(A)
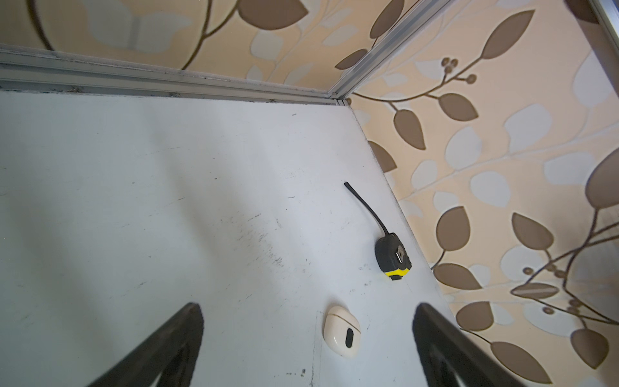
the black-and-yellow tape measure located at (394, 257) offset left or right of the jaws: 15 cm to the right
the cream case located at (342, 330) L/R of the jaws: right
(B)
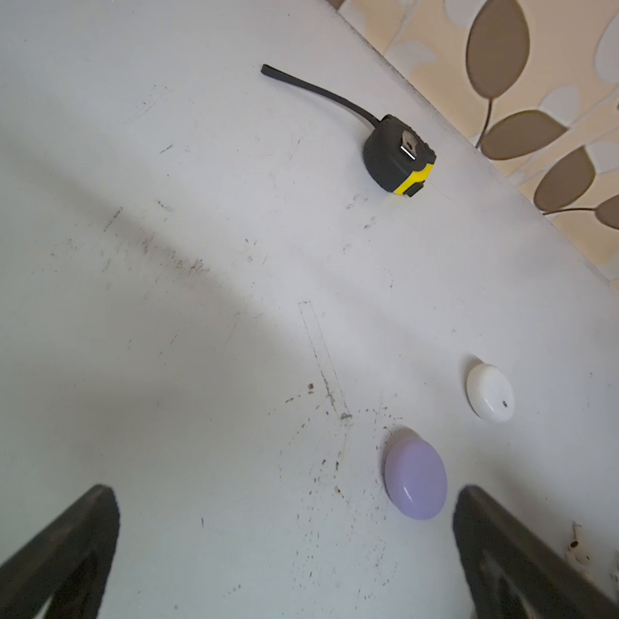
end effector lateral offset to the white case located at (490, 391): 18 cm to the right
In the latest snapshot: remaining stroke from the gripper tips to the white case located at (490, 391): 18 cm
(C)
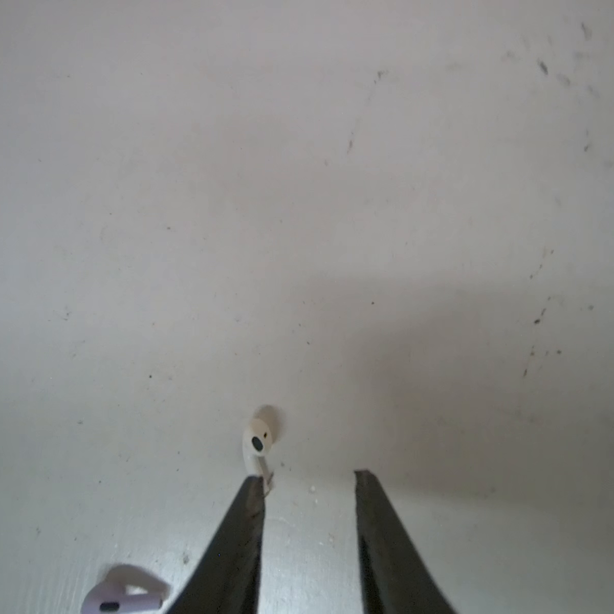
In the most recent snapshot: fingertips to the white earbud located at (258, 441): 8 cm
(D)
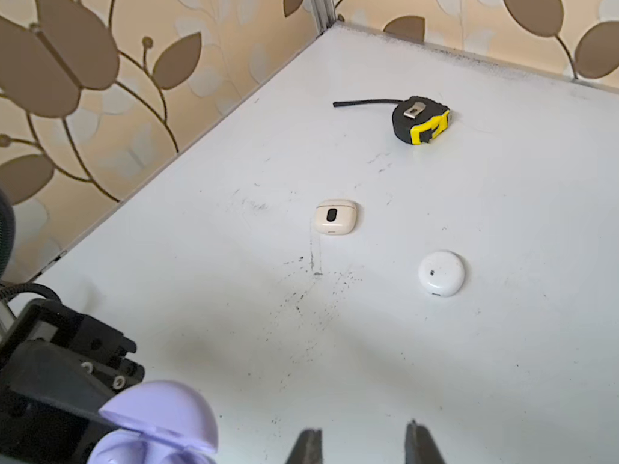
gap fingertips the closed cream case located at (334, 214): 42 cm
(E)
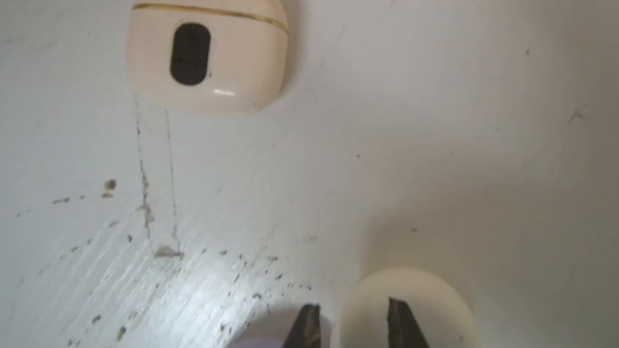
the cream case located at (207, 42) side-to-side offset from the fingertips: 5 cm to the left
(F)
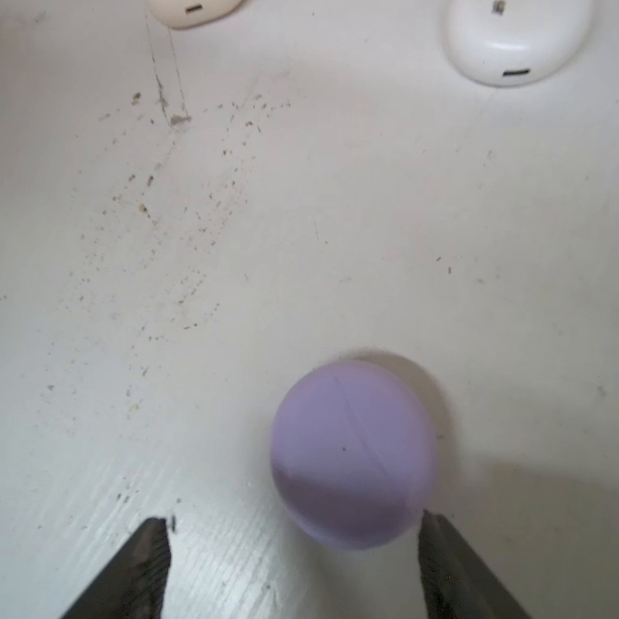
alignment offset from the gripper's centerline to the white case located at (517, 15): 8 cm to the right / 11 cm up
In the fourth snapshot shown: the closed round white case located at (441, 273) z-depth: 44 cm
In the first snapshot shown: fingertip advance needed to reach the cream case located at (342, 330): 10 cm
